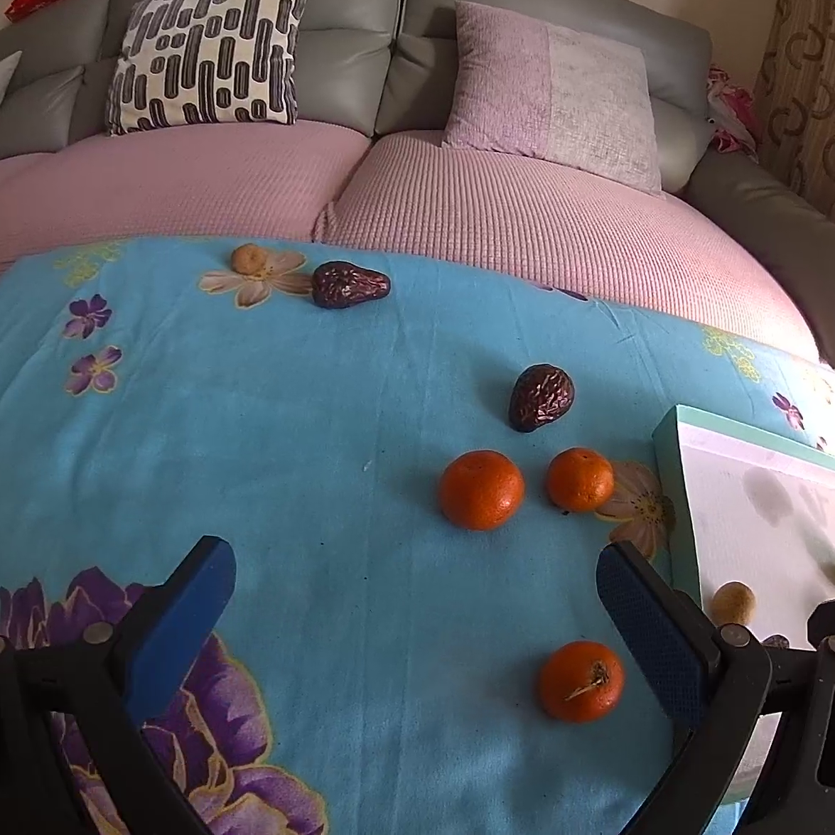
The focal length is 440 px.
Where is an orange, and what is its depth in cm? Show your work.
Pixel: (482, 483)
Opposite edges: (438, 489), (524, 489)
Span in the image = 524 - 438 = 86 px
True span ≈ 3.9 cm
Distance = focal length * true span / span in the image = 440 * 3.9 / 86 = 20.0 cm
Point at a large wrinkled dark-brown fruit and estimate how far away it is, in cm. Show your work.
Pixel: (545, 390)
Opposite edges: (526, 370), (550, 422)
Span in the image = sqrt((550 - 526)^2 + (422 - 370)^2) = 57 px
True span ≈ 3.3 cm
Distance = focal length * true span / span in the image = 440 * 3.3 / 57 = 25.5 cm
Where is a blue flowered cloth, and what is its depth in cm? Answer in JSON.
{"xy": [130, 400], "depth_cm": 21.4}
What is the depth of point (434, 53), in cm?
65.2
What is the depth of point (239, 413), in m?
0.22
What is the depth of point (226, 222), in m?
0.39
